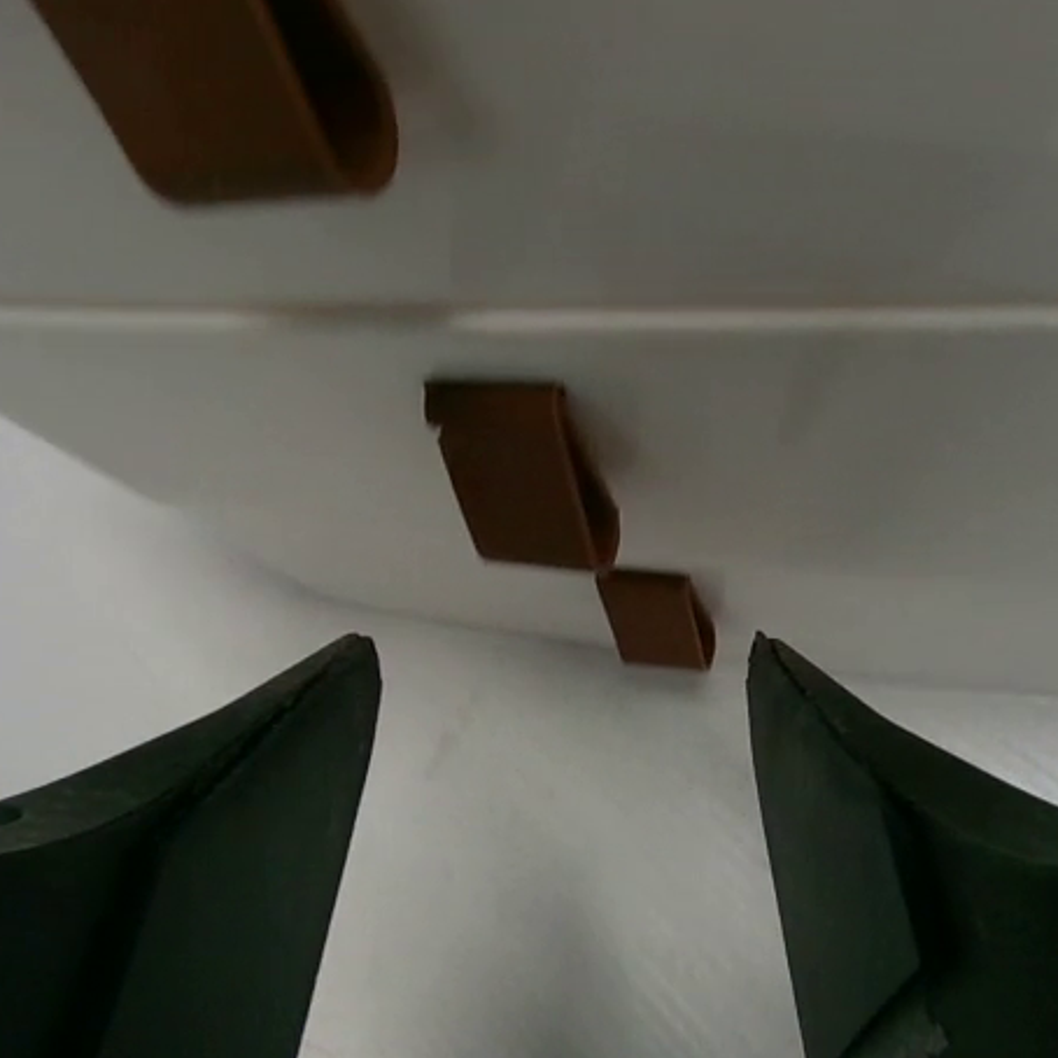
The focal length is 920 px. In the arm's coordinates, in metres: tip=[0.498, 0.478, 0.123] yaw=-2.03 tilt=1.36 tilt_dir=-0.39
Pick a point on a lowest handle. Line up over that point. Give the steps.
Lowest handle: at (658, 618)
Where the gripper would land: (679, 784)
Gap right in the image ≈ 0.008 m, ignoring height (the point only appears left of the landing spot because of the viewpoint)
Gap up in the image ≈ 0.023 m
Image right, in the arm's axes = (cos(yaw), sin(yaw)) = (cos(-2.03), sin(-2.03)) = (-0.443, -0.896)
Image up, in the arm's axes = (-sin(yaw), cos(yaw)) = (0.896, -0.443)
Move = gap right * image right + gap up * image up = 0.008 * (-0.443, -0.896) + 0.023 * (0.896, -0.443) = (0.017, -0.017) m
Target = tip + move = (0.498, 0.478) + (0.017, -0.017) = (0.515, 0.461) m
Distance to move = sqrt(0.017^2 + (-0.017)^2) = 0.024 m
Lined up to begin with (within 0.02 m)? 0.024 >= 0.02, so no
